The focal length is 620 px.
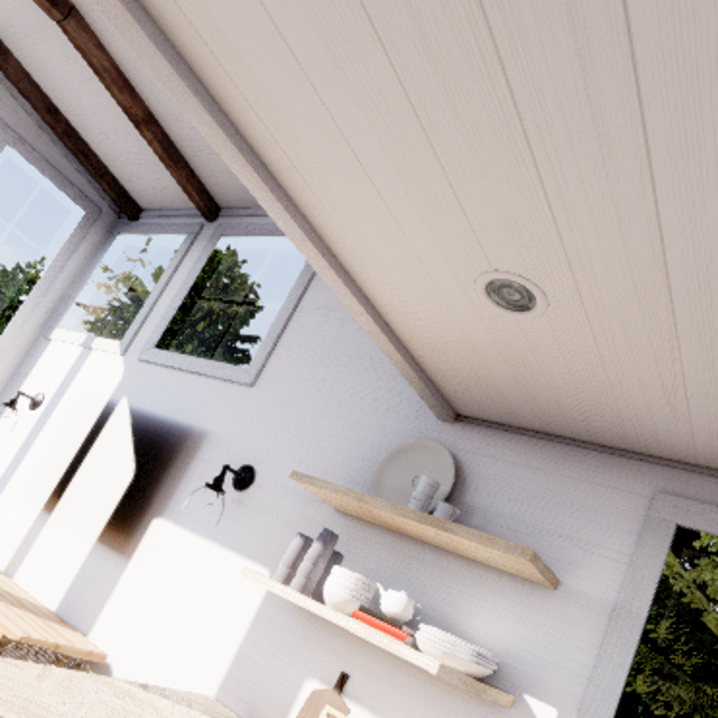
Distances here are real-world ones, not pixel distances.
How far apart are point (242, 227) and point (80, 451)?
185cm

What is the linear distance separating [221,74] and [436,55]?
56 cm

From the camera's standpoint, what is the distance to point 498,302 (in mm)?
1799

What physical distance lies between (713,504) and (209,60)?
1.97 meters

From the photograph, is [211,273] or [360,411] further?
[211,273]

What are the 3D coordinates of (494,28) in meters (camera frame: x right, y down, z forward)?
(0.23, -0.54, 1.10)

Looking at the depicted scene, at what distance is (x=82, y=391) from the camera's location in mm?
4396

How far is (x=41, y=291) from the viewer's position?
5133mm

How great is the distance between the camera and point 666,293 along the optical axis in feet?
4.72

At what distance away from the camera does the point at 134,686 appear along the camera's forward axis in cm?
219

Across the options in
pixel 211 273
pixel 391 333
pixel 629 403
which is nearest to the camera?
pixel 629 403

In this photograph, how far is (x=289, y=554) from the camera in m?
2.42

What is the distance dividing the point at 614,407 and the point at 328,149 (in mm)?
1206

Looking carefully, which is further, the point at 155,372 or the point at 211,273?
the point at 211,273

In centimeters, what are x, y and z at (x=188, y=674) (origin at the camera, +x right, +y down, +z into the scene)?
(-77, 143, 265)

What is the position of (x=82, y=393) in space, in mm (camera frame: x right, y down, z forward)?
(-1921, 270, 4382)

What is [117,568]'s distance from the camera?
3.26 meters

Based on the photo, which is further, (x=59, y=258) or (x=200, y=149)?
(x=59, y=258)

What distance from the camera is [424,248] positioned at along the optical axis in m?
1.74

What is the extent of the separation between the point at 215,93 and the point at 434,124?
575mm

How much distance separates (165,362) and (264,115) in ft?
8.96

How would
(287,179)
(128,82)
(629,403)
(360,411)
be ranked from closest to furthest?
1. (287,179)
2. (629,403)
3. (360,411)
4. (128,82)

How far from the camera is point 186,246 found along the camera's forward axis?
4.70 m
